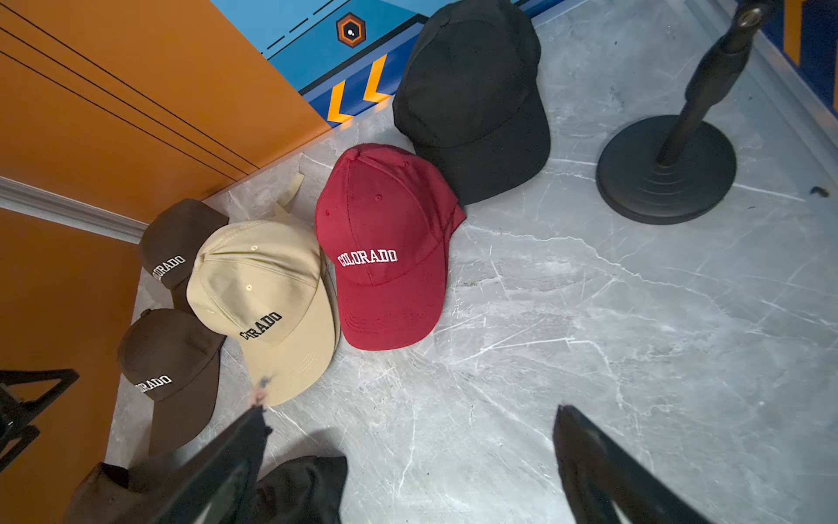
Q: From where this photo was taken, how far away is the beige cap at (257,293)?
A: Estimated at 402 mm.
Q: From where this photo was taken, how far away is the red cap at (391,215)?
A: Estimated at 334 mm.
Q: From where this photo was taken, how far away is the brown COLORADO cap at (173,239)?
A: Estimated at 552 mm.
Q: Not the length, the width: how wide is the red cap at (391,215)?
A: Just about 170 mm.
